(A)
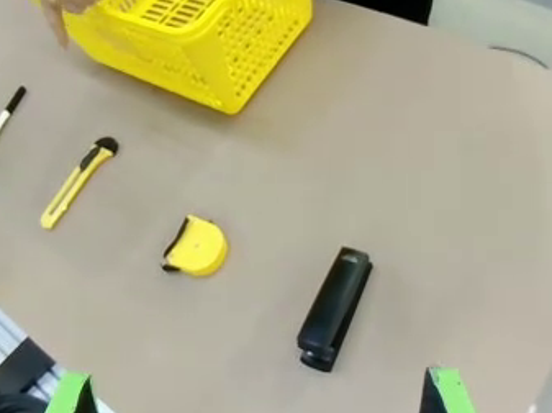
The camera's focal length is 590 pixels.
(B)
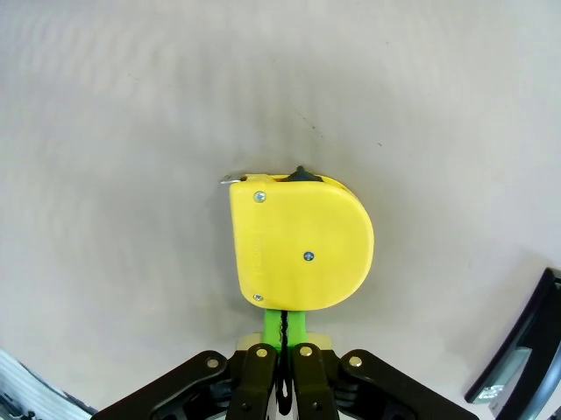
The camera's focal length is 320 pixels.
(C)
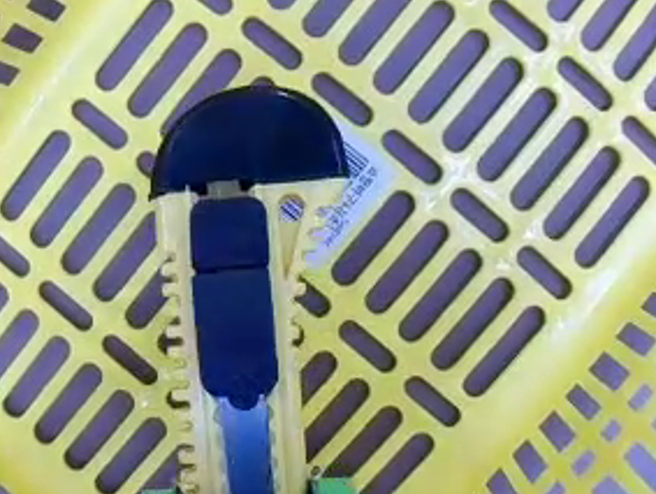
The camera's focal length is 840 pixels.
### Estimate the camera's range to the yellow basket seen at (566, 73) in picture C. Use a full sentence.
The distance from the camera to the yellow basket seen at (566, 73) in picture C comes out to 256 millimetres.

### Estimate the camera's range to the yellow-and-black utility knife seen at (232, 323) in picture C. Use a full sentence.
The yellow-and-black utility knife seen at (232, 323) in picture C sits 136 millimetres from the camera.

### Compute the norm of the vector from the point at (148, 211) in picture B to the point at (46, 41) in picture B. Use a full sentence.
The Euclidean distance from the point at (148, 211) in picture B to the point at (46, 41) in picture B measures 108 millimetres.

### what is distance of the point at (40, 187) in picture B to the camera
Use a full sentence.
From the lens, the point at (40, 187) in picture B is about 137 millimetres away.

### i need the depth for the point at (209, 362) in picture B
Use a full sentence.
From where the picture was taken, the point at (209, 362) in picture B is about 92 millimetres away.

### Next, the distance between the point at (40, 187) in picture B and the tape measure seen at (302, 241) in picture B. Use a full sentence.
The point at (40, 187) in picture B and the tape measure seen at (302, 241) in picture B are 142 millimetres apart.

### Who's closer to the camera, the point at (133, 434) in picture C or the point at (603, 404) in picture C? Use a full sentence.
Weighing the point at (133, 434) in picture C against the point at (603, 404) in picture C for camera distance, the nearer is the point at (603, 404) in picture C.

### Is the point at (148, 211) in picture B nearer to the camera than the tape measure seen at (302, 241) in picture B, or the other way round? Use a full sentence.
Out of the tape measure seen at (302, 241) in picture B and the point at (148, 211) in picture B, closest to the camera is the tape measure seen at (302, 241) in picture B.

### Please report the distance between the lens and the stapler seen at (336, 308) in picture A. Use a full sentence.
The stapler seen at (336, 308) in picture A has a depth from the camera of 540 millimetres.

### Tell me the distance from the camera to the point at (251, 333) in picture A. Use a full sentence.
Along the camera's viewing axis, the point at (251, 333) in picture A is 592 millimetres out.

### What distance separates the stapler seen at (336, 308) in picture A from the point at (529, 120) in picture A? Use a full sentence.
The segment joining the stapler seen at (336, 308) in picture A and the point at (529, 120) in picture A has a length of 319 millimetres.

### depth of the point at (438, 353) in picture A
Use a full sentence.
The camera is separated from the point at (438, 353) in picture A by 540 millimetres.

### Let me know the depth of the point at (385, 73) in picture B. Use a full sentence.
The z-distance from the camera to the point at (385, 73) in picture B is 120 millimetres.

